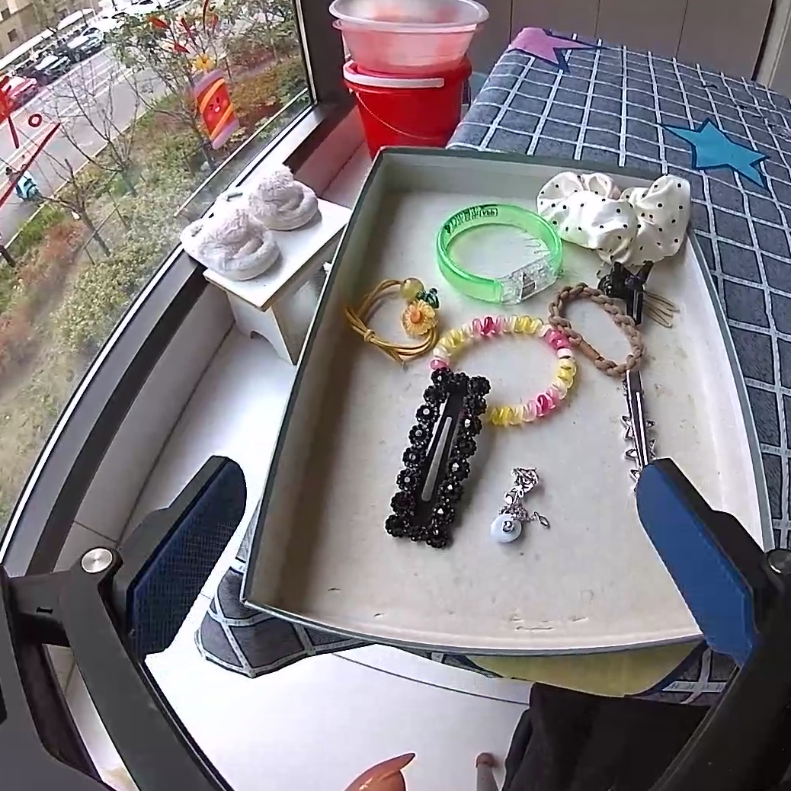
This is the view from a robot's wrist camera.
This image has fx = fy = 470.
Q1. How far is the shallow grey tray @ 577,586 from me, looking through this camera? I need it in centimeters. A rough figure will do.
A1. 17 cm, roughly.

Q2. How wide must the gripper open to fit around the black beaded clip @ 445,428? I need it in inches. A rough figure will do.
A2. Somewhere near 1 in.

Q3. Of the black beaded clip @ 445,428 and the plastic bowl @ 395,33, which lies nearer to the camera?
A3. The black beaded clip is closest.

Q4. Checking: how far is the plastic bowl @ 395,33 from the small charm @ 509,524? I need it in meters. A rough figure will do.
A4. 1.04 m or so.

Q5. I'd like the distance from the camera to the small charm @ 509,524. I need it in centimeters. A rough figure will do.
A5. About 18 cm.

